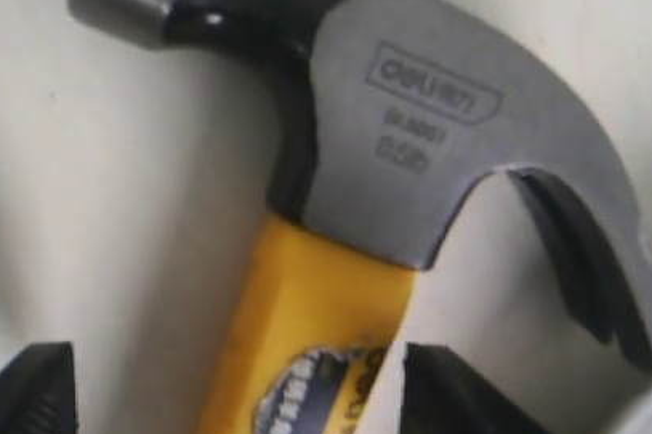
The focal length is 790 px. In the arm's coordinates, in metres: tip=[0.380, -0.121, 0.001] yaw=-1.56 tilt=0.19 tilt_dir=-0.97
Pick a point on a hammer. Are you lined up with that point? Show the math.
Hammer: pixel (409, 101)
Where the gripper would land: (247, 396)
Error right in the image ~ 0.023 m
Error up in the image ~ 0.045 m
Image right, in the arm's axes = (cos(yaw), sin(yaw)) = (cos(-1.56), sin(-1.56)) = (0.011, -1.000)
Image up, in the arm's axes = (-sin(yaw), cos(yaw)) = (1.000, 0.011)
Move = error right * image right + error up * image up = 0.023 * (0.011, -1.000) + 0.045 * (1.000, 0.011) = (0.045, -0.023) m
New position = tip + move = (0.380, -0.121) + (0.045, -0.023) = (0.425, -0.144) m
Distance to move = sqrt(0.045**2 + (-0.023)**2) = 0.051 m
Lined up (within 0.02 m)? 0.051 >= 0.02, so no
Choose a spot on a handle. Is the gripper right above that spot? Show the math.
Handle: pixel (321, 313)
Where the gripper would land: (247, 396)
Error right in the image ~ 0.011 m
Error up in the image ~ 0.014 m
Image right, in the arm's axes = (cos(yaw), sin(yaw)) = (cos(-1.56), sin(-1.56)) = (0.011, -1.000)
Image up, in the arm's axes = (-sin(yaw), cos(yaw)) = (1.000, 0.011)
Move = error right * image right + error up * image up = 0.011 * (0.011, -1.000) + 0.014 * (1.000, 0.011) = (0.014, -0.011) m
New position = tip + move = (0.380, -0.121) + (0.014, -0.011) = (0.394, -0.132) m
Distance to move = sqrt(0.014**2 + (-0.011)**2) = 0.018 m
Lined up (within 0.02 m)? 0.018 < 0.02, so yes
